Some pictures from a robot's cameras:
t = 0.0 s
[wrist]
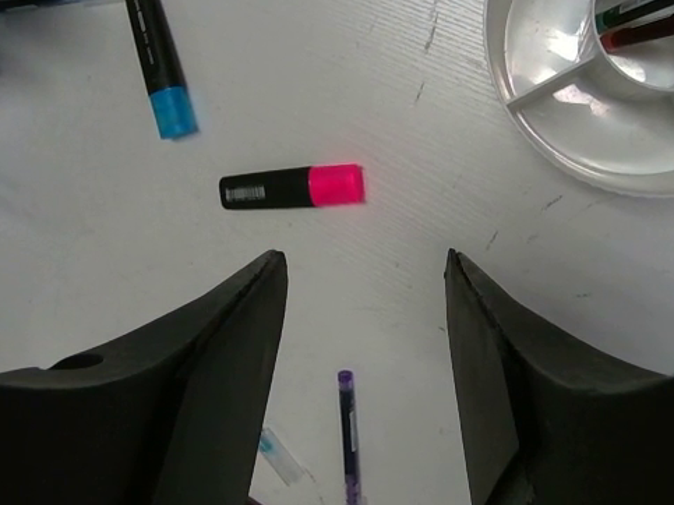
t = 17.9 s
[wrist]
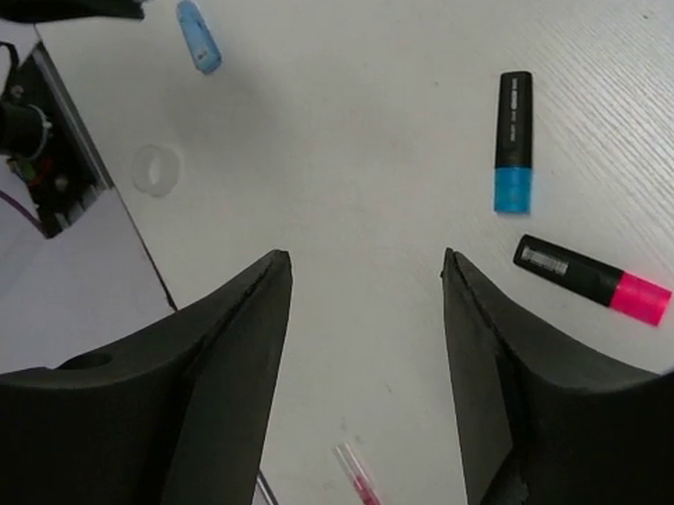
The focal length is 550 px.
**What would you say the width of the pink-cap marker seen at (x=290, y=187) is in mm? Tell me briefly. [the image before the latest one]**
Around 26 mm, I'd say.

